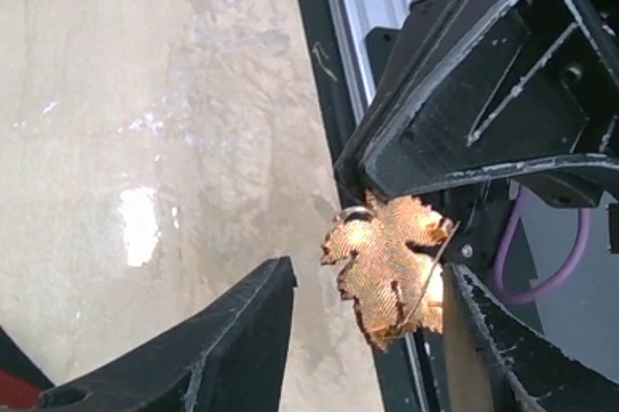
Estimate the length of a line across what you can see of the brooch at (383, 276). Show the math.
Physical size ≈ 3.9 cm
Edge pixels: (375, 348), (393, 199)
Apparent size = √((393 - 375)² + (348 - 199)²) = 150 px
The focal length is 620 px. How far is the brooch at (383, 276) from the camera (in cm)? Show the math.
Distance from the camera = focal length · physical size / apparent size = 620 · 3.9 / 150 = 16.1 cm
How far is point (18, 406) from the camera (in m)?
0.27
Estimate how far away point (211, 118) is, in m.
0.39
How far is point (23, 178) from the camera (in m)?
0.32
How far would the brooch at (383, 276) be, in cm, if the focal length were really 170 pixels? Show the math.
Distance from the camera = focal length · physical size / apparent size = 170 · 3.9 / 150 = 4.4 cm
